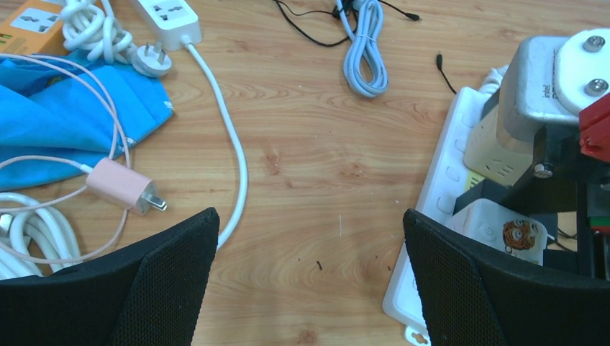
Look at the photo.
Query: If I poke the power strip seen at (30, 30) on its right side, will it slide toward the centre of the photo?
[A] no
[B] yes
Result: A
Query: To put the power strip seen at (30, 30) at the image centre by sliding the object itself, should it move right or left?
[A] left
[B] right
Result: B
